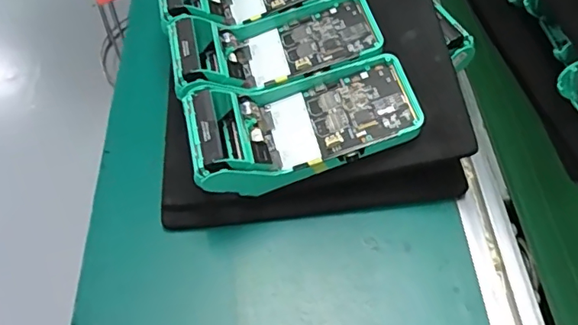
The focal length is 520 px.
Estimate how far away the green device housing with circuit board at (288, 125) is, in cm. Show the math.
Edge pixels: (190, 150), (422, 110)
True size ≈ 18.4 cm
Apparent size = √((422 - 190)² + (150 - 110)²) = 235 px
Depth = focal length · true size / apparent size = 520 · 18.4 / 235 = 40.7 cm
